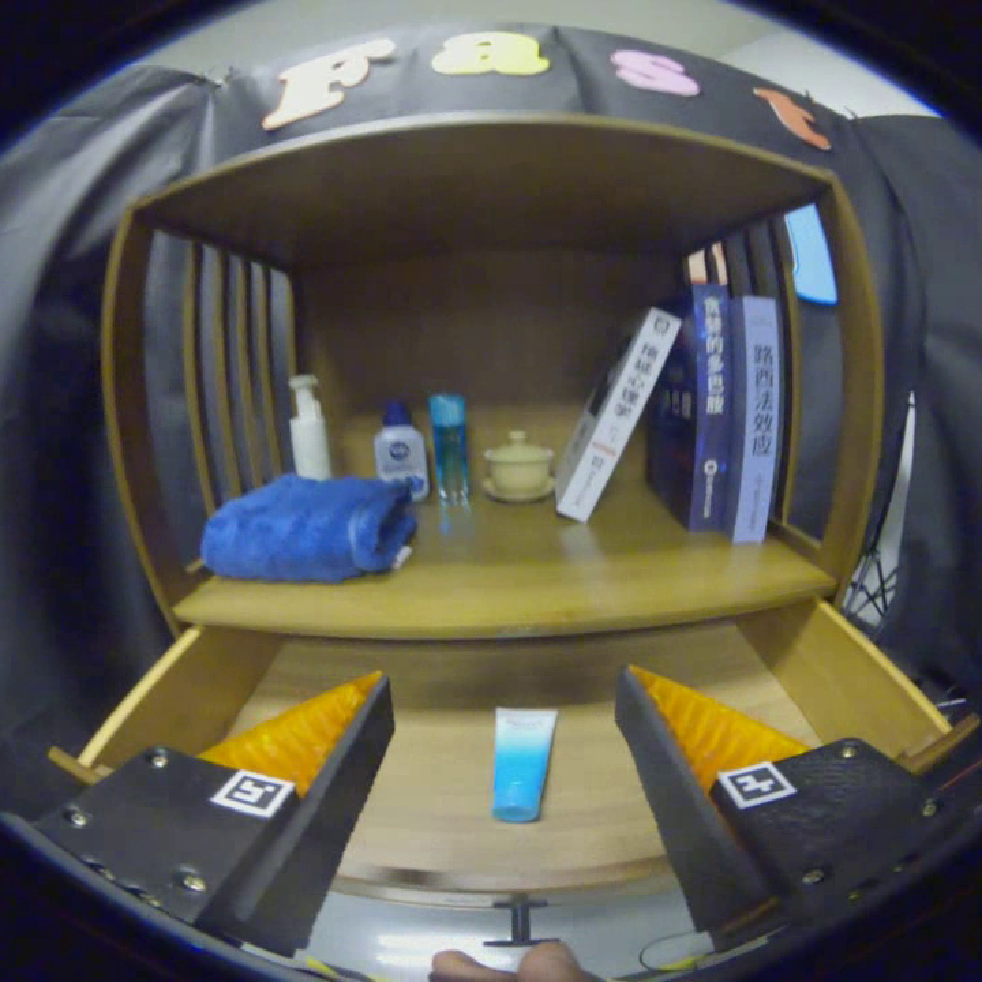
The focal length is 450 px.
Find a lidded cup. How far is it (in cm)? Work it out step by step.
Pixel: (520, 467)
Edge pixels: (483, 466), (553, 466)
Size in the image = 553 - 483 = 70 px
Actual size: about 7.9 cm
Depth = focal length * actual size / size in the image = 450 * 7.9 / 70 = 50.8 cm
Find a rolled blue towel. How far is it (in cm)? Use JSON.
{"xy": [308, 528], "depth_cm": 31.9}
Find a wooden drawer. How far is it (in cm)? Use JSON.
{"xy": [851, 675], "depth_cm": 23.0}
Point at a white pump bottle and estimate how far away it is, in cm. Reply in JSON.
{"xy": [308, 430], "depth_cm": 47.1}
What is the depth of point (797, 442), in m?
0.343
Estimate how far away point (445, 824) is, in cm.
21.9
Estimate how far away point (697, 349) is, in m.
0.350
